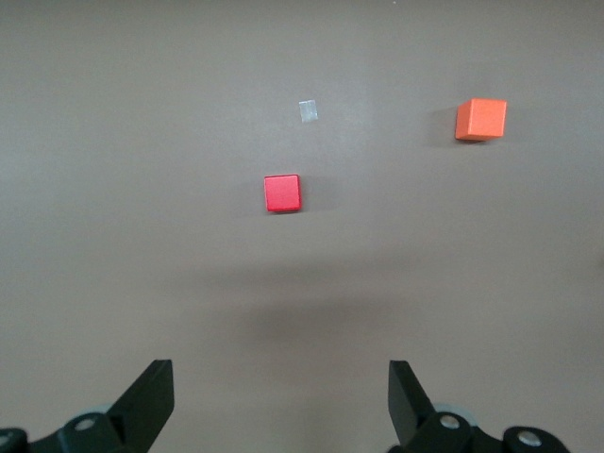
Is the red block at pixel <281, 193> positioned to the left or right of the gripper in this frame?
Left.
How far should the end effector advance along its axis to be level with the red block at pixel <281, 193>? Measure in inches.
14.0 in.
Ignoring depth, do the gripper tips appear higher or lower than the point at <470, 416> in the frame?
Higher.
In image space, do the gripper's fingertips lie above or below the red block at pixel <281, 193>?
Below.
